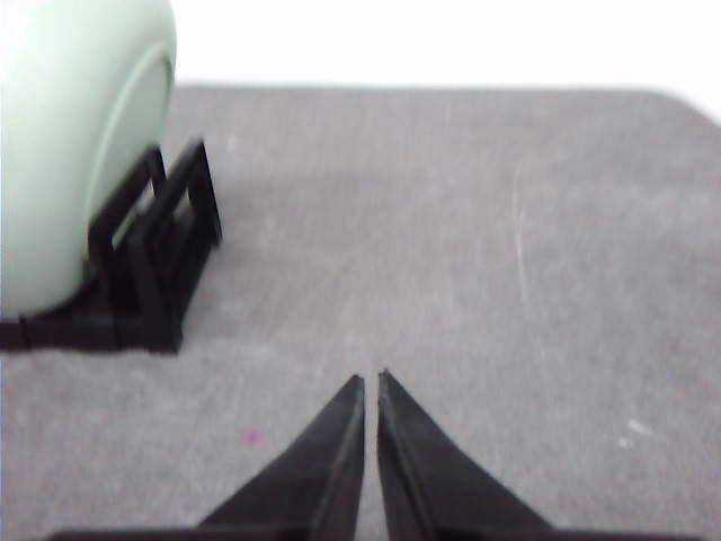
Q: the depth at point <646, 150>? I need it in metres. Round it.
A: 0.53 m
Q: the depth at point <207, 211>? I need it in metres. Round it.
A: 0.35 m
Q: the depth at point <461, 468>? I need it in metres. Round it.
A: 0.08 m
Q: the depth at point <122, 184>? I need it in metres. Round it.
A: 0.28 m
